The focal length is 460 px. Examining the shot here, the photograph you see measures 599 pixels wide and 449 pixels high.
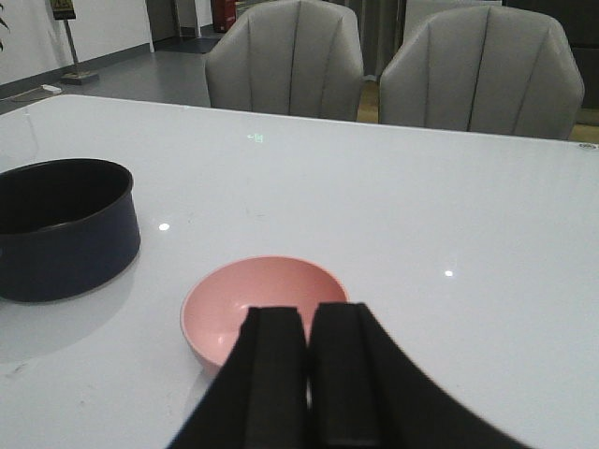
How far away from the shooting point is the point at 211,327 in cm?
39.1

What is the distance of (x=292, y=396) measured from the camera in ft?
0.28

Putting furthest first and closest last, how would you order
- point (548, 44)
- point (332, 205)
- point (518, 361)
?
point (548, 44) > point (332, 205) > point (518, 361)

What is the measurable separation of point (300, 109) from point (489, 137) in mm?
692

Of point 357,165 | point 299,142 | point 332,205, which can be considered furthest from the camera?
point 299,142

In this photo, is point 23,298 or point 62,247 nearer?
point 62,247

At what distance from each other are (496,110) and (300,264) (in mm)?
972

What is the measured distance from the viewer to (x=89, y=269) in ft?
1.49

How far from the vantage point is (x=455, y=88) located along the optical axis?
121.4cm

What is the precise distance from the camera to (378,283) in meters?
0.48

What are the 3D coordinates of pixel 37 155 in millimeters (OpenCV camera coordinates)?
(-435, -97, 781)

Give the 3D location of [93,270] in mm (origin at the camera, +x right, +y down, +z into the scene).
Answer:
(-201, 56, 457)

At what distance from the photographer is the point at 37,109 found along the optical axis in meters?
0.99

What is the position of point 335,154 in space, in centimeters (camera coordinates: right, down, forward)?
(6.5, -9.8, 77.0)

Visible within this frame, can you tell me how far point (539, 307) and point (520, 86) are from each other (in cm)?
86.3

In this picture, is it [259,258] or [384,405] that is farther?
[259,258]

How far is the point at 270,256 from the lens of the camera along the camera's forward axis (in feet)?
1.38

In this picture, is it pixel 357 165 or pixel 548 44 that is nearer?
pixel 357 165

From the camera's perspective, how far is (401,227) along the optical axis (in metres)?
0.57

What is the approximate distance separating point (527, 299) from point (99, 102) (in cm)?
94.4

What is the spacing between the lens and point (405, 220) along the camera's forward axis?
58.4cm

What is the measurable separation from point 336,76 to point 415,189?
70.9 centimetres

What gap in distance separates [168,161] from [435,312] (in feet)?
1.63
